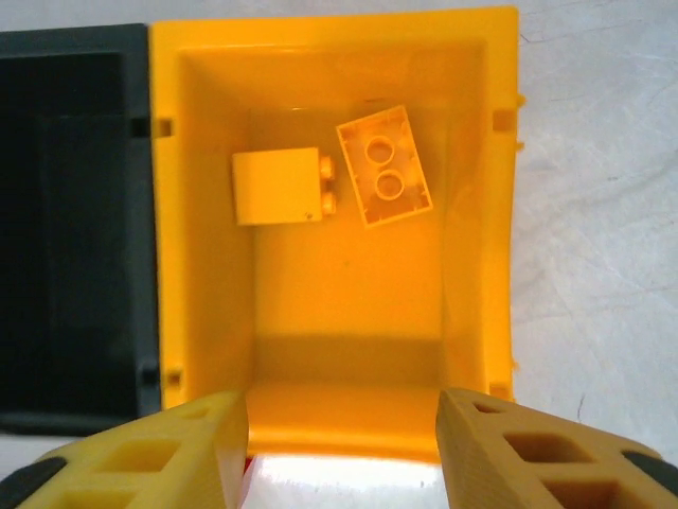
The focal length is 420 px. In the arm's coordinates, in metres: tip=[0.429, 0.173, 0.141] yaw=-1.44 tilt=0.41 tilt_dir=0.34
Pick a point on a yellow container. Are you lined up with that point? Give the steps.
Yellow container: pixel (212, 265)
Spot straight below the gripper: (361, 310)
Error right in the image ≈ -0.057 m
Error up in the image ≈ 0.029 m
Image right, in the arm's axes = (cos(yaw), sin(yaw)) = (cos(-1.44), sin(-1.44)) = (0.130, -0.991)
Image up, in the arm's axes = (-sin(yaw), cos(yaw)) = (0.991, 0.130)
Move = error right * image right + error up * image up = -0.057 * (0.130, -0.991) + 0.029 * (0.991, 0.130) = (0.021, 0.060) m
Goal = tip + move = (0.429, 0.173) + (0.021, 0.060) = (0.450, 0.233) m
Distance to move = sqrt(0.021^2 + 0.060^2) = 0.064 m
Lined up (within 0.02 m)? 0.064 >= 0.02, so no
